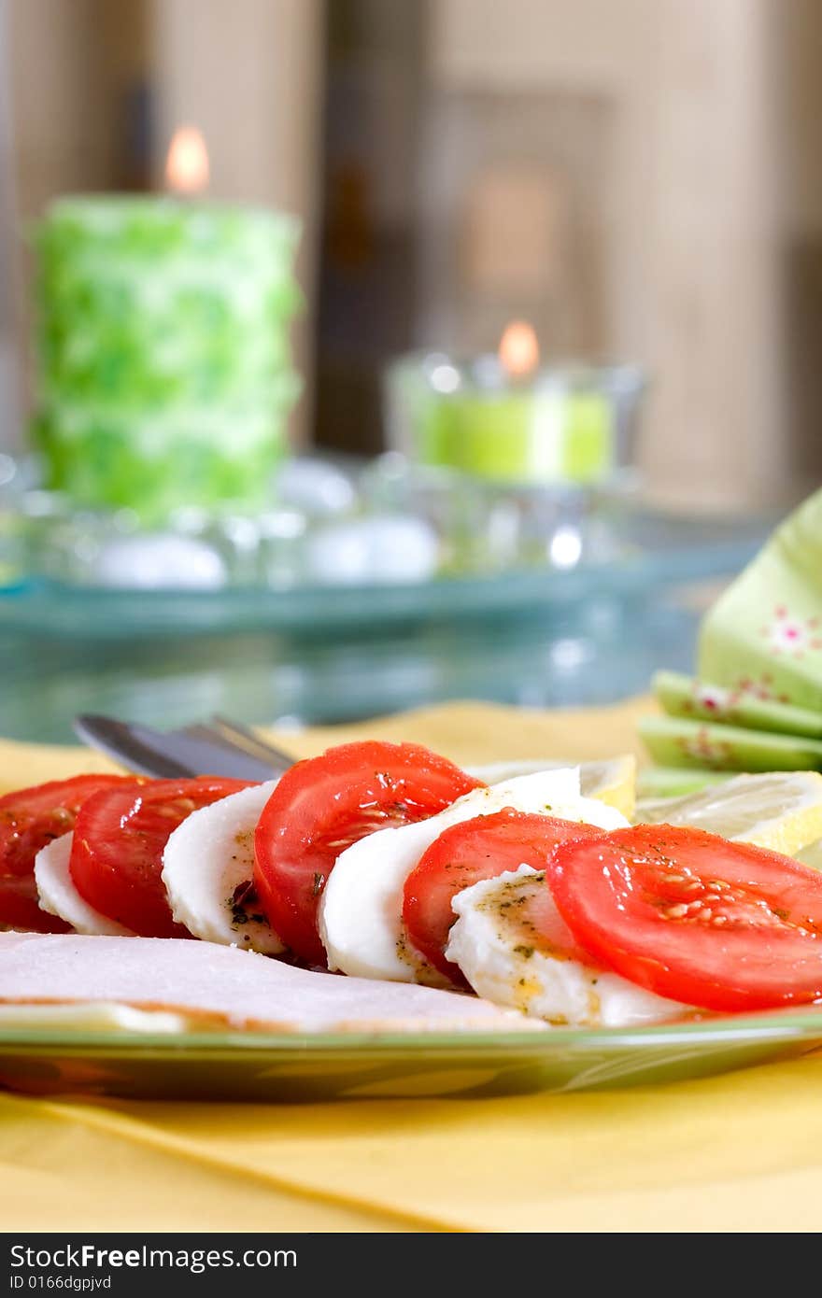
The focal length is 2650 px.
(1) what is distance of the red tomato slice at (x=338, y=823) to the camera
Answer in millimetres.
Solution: 477 mm
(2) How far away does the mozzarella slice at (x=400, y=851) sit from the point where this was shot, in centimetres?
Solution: 46.8 cm
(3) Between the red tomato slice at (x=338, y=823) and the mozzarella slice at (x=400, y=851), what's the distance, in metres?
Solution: 0.015 m
